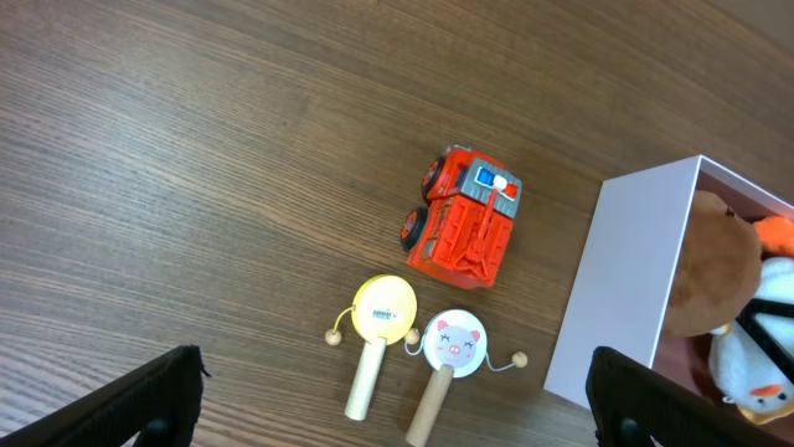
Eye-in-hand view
If the camera were rotated 180 degrees about its viewing axis, would the white plush duck appear to the left of the gripper?
(1) yes (2) no
1
In a horizontally flipped copy of this photo, which side of the brown plush toy would the red-orange toy fire truck be on: left or right?
(1) right (2) left
1
If a printed copy of the photo were rotated by 180 degrees once, where would the brown plush toy be, left or right?
(1) right (2) left
2
On a mirror-reversed display of this view, which side of the red-orange toy fire truck would the white plush duck show up on, right or left?
(1) right (2) left
2
